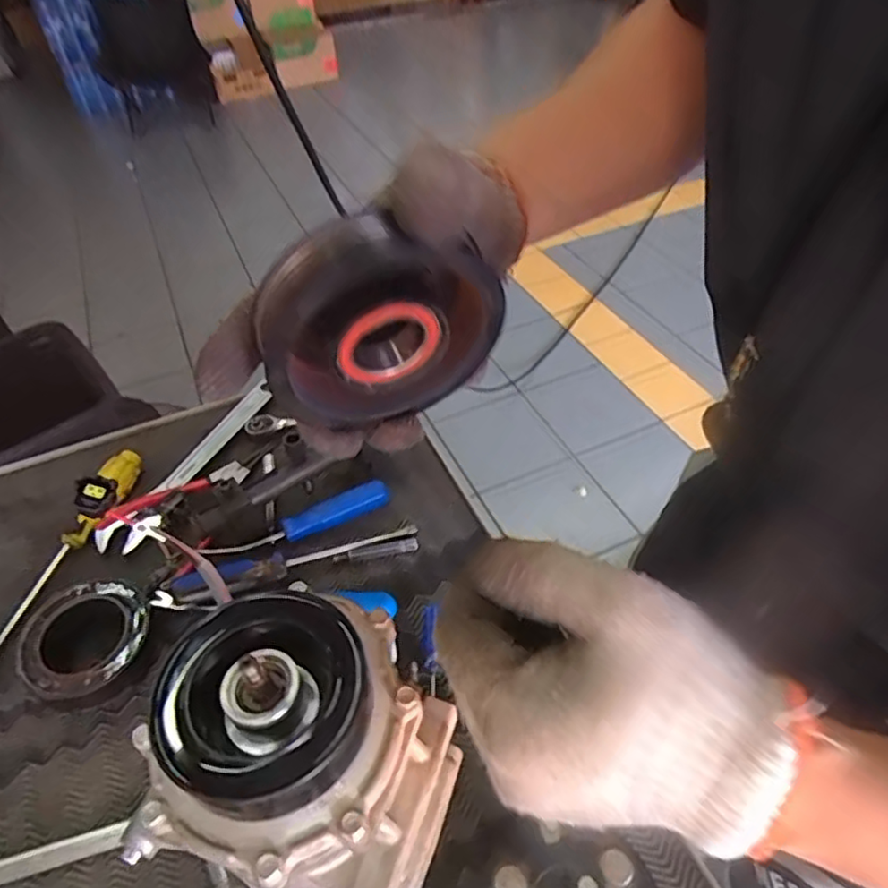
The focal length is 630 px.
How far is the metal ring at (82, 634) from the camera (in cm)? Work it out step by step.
Endpoints: (16, 640), (145, 640)
Real size ≈ 10.0 cm
Size in the image = 145 − 16 = 129 px
Distance = focal length × real size / size in the image = 630 × 10.0 / 129 = 48.8 cm
